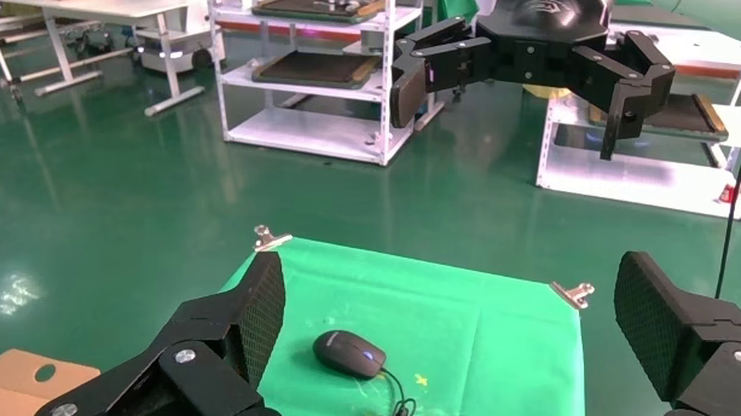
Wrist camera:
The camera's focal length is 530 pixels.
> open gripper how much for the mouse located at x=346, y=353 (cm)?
approx. 4.9 centimeters
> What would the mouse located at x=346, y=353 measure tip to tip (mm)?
approx. 95 millimeters
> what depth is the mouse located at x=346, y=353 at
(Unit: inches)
approx. 26.8 inches
